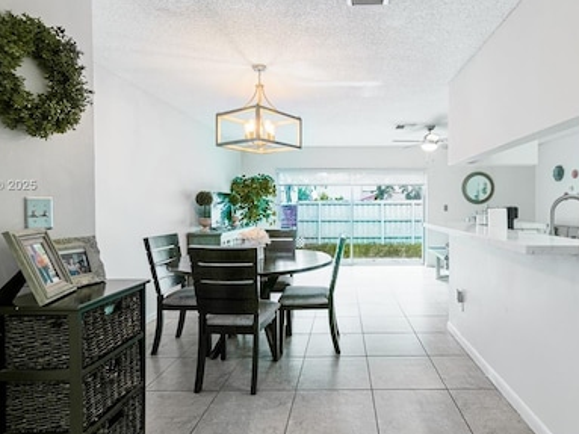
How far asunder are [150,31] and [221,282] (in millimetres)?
1769

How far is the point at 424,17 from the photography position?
8.05 ft

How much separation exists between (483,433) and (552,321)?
0.75 metres

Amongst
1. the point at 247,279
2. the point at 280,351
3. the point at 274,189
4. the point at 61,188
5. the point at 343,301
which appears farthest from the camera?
the point at 274,189

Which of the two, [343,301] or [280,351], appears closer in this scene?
[280,351]

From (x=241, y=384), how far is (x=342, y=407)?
77 centimetres

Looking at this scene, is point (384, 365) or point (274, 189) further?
point (274, 189)

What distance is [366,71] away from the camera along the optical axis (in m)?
3.56

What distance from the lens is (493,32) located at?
2.65 meters

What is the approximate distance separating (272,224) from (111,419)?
6.66m

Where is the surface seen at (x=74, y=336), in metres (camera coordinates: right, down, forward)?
(-0.69, 0.38, 1.45)

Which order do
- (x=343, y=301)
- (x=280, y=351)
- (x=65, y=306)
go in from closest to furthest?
1. (x=65, y=306)
2. (x=280, y=351)
3. (x=343, y=301)

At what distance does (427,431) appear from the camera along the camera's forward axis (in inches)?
92.4

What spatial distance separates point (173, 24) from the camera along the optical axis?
8.89ft

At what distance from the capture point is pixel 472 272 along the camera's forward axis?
11.2ft

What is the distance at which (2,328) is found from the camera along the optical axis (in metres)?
1.48

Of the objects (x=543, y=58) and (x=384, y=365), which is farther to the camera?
(x=384, y=365)

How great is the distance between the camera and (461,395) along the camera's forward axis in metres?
2.74

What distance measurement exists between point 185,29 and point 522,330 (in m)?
2.86

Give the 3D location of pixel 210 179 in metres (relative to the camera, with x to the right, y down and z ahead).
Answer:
(-1.22, -0.62, 6.73)

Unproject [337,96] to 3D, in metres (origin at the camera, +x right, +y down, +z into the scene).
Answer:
(0.53, -1.31, 4.37)

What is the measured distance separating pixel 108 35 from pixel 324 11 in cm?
158

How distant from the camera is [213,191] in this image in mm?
6796
